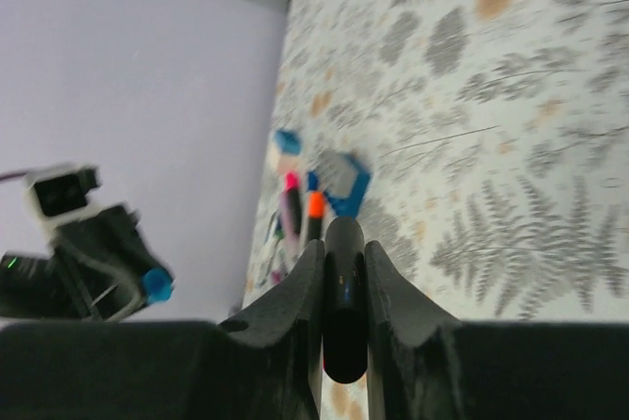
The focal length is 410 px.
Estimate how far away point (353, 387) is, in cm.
43.4
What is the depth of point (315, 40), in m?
0.680
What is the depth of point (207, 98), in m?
0.885
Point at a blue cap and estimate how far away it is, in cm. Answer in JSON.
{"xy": [157, 281], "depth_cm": 32.5}
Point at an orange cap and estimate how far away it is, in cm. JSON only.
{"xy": [315, 208], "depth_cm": 55.6}
